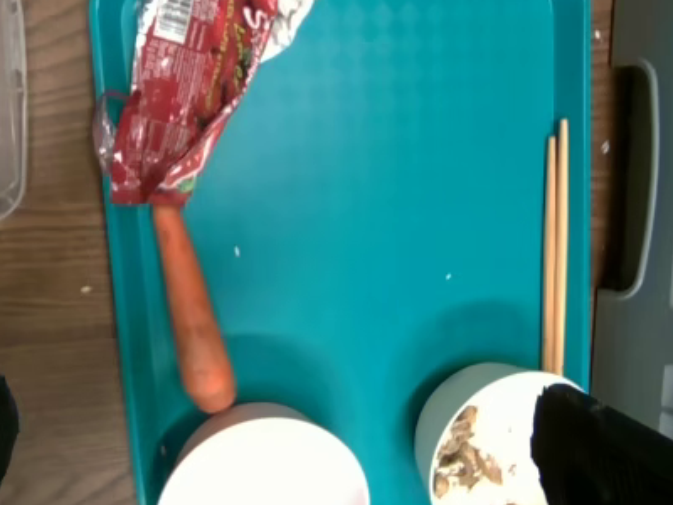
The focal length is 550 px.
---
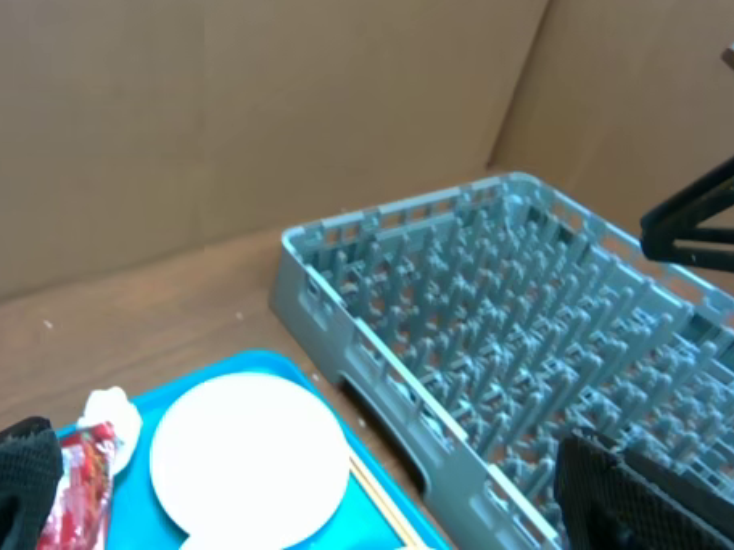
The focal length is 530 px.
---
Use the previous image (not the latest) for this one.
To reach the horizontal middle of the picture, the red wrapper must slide right.
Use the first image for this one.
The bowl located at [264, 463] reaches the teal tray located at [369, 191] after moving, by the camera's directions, 6.4 centimeters right, 15.2 centimeters up and 4.0 centimeters forward.
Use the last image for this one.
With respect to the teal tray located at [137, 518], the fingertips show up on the right side of the frame.
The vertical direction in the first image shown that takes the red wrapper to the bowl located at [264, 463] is down.
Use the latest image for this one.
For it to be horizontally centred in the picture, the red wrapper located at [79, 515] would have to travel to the right.
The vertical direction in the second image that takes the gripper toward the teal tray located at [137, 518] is down.
